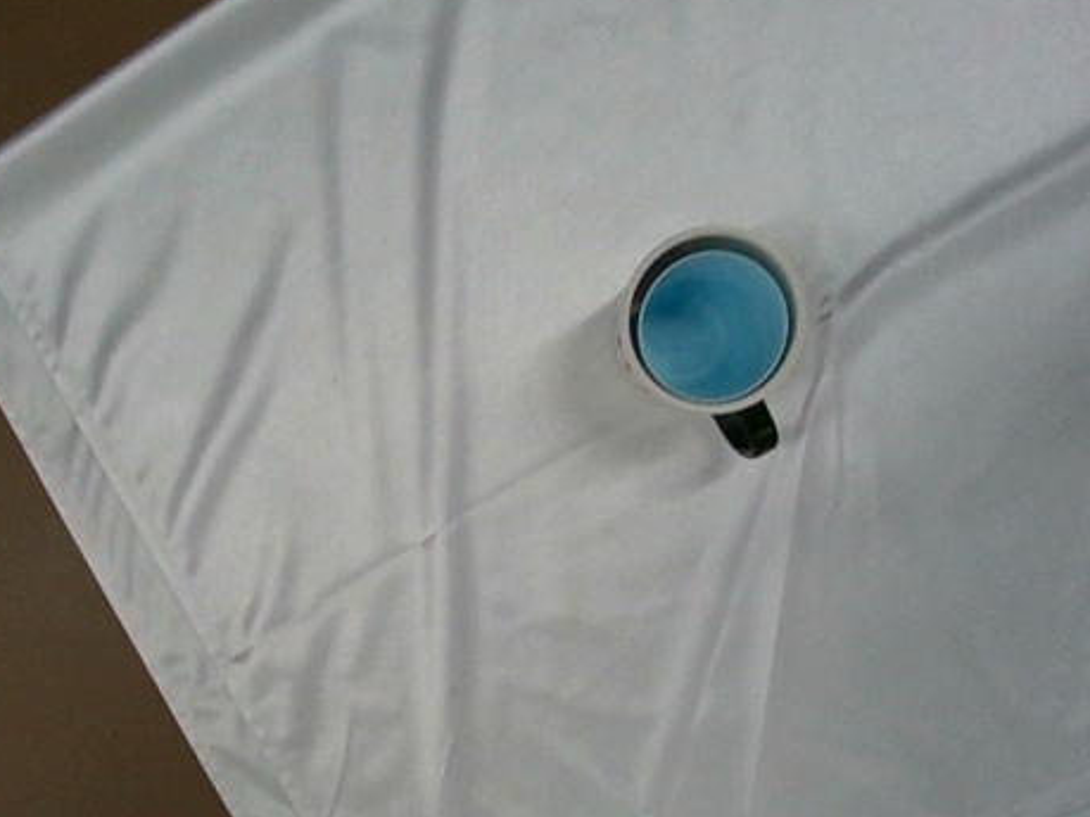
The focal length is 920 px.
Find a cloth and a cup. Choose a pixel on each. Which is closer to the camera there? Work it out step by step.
Cloth: at (485, 635), depth ≈ 58.9 cm
Cup: at (713, 307), depth ≈ 52.4 cm
Compare the depths: 52.4 < 58.9
Closer to the camera: cup
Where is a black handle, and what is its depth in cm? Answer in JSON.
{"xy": [749, 428], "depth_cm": 51.1}
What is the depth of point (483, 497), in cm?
57.8
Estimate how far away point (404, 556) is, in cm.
58.7
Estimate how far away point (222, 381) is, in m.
0.582
